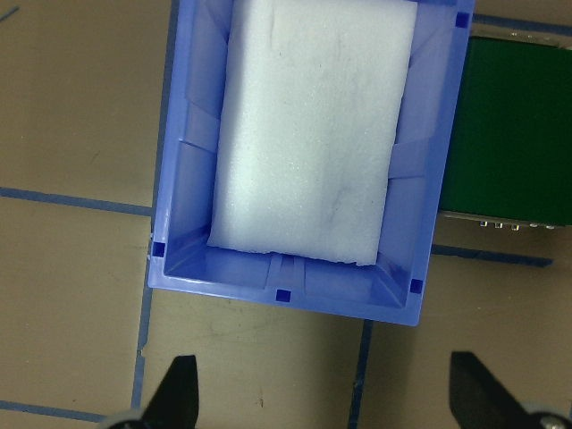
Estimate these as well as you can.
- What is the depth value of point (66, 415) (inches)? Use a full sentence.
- From the viewpoint of this photo, point (66, 415) is 18.1 in away.
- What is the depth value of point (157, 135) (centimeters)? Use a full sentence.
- The distance between the lens and point (157, 135) is 43.3 cm.
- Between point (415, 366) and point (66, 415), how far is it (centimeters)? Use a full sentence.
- Taking depth into account, point (66, 415) and point (415, 366) are 38.8 cm apart.
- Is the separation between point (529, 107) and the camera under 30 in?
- yes
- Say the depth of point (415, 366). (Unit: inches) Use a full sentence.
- In this image, the depth of point (415, 366) is roughly 17.7 in.
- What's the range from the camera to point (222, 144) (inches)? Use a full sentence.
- Point (222, 144) lies at roughly 15.7 in from the camera.
